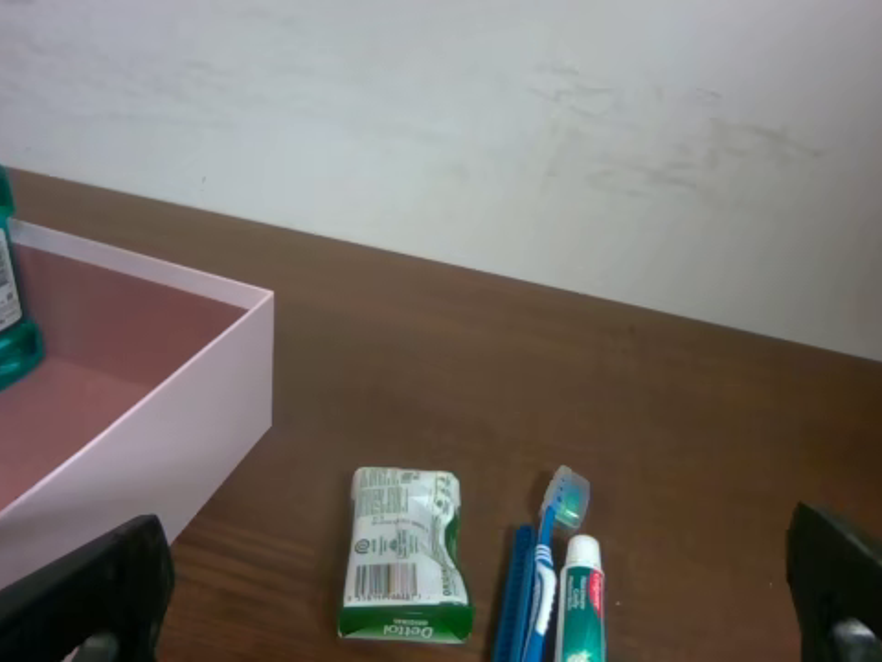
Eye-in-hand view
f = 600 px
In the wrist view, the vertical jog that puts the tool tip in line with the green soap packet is 129 millimetres down.
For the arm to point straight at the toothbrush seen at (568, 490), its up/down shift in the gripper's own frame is 155 millimetres down.
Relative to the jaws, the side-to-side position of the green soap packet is 21 millimetres to the left.
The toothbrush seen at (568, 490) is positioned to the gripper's right.
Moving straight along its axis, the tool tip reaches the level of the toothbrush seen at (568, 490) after 203 millimetres.
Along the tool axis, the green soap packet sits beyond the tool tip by 104 millimetres.
